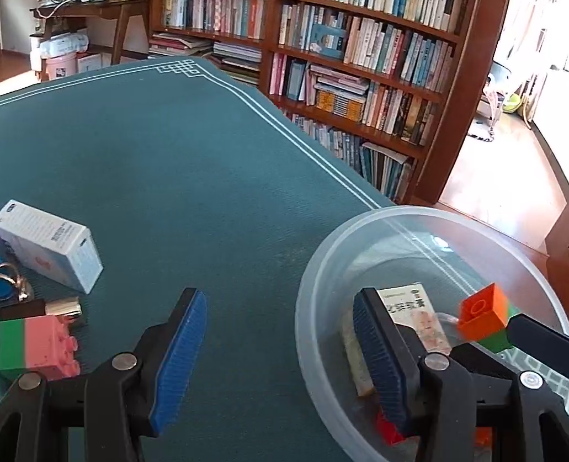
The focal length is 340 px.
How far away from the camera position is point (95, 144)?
320mm

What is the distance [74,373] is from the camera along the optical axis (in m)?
0.154

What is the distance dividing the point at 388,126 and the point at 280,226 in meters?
1.245

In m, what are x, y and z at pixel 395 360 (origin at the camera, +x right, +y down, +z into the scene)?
(0.029, 0.034, 0.080)

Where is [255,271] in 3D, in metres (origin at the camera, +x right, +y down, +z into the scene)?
(-0.020, 0.029, 0.241)

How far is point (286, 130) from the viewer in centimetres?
40.3

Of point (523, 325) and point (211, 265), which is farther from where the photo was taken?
point (211, 265)

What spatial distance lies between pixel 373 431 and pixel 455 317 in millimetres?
119

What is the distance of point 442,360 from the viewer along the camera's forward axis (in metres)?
0.077

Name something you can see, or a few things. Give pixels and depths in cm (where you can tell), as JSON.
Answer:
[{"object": "clear plastic bowl", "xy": [327, 282]}, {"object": "pink-green brick", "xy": [35, 348], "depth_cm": 14.0}, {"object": "bookshelf", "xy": [338, 33], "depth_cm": 122.2}, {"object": "key ring", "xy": [1, 287]}]

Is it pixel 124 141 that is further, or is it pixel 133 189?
pixel 124 141

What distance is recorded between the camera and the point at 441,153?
1423 millimetres

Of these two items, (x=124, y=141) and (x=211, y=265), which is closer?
(x=211, y=265)

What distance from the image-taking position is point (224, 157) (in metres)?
0.336

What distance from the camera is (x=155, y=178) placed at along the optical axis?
0.973 ft

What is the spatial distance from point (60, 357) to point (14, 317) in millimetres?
50

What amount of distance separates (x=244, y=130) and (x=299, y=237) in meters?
0.175

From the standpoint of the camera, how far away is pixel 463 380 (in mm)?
68
